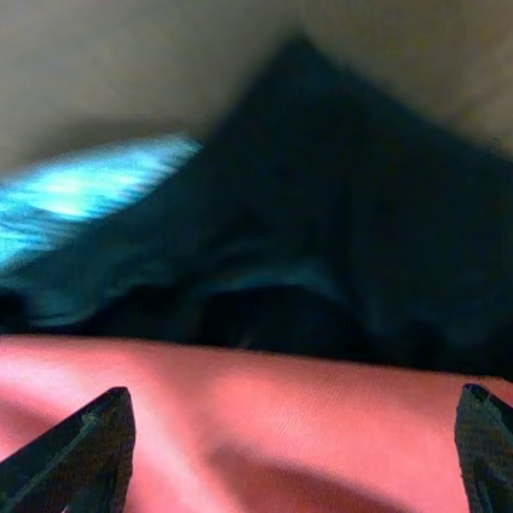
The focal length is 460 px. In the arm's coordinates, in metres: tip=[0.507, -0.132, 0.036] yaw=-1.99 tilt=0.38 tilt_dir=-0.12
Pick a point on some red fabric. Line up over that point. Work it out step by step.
Red fabric: at (278, 433)
Going straight down, the gripper lands at: (295, 409)
Offset right in the picture ≈ -0.004 m
Offset up in the picture ≈ -0.005 m
Picture right, in the arm's axes = (cos(yaw), sin(yaw)) = (cos(-1.99), sin(-1.99)) = (-0.407, -0.913)
Picture up, in the arm's axes = (-sin(yaw), cos(yaw)) = (0.913, -0.407)
Move = offset right * picture right + offset up * picture up = -0.004 * (-0.407, -0.913) + (-0.005) * (0.913, -0.407) = (-0.003, 0.006) m
Goal = tip + move = (0.507, -0.132) + (-0.003, 0.006) = (0.504, -0.126) m
Length of the move = sqrt((-0.003)^2 + 0.006^2) = 0.007 m
Lined up before the move (within 0.02 m)? 0.007 < 0.02, so yes
